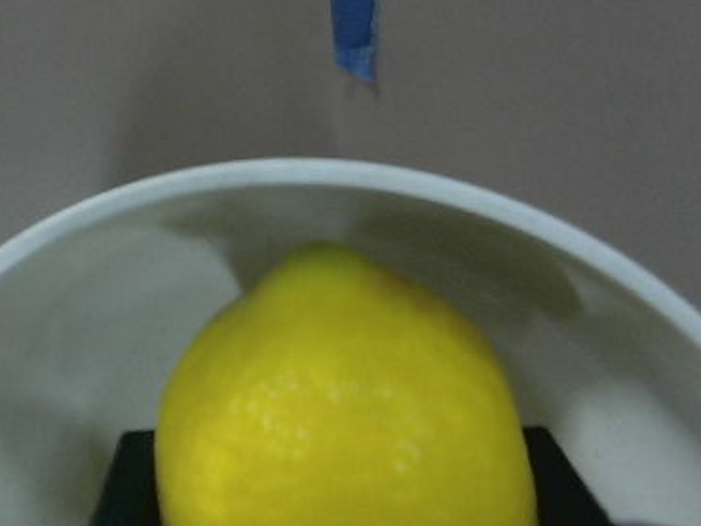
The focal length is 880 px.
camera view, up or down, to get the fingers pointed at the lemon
up
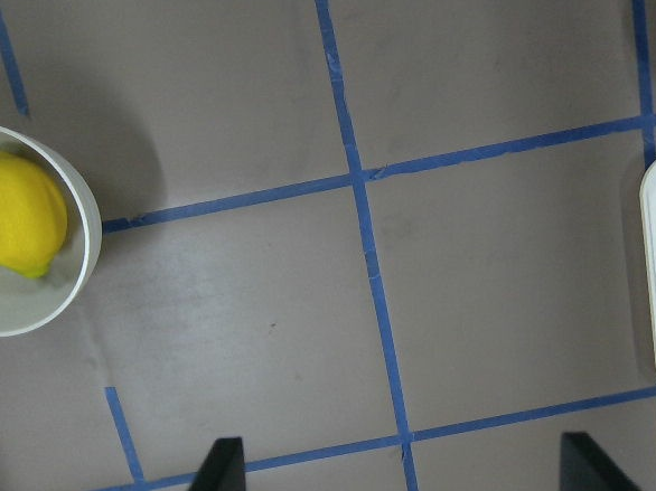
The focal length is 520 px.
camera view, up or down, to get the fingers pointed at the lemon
up
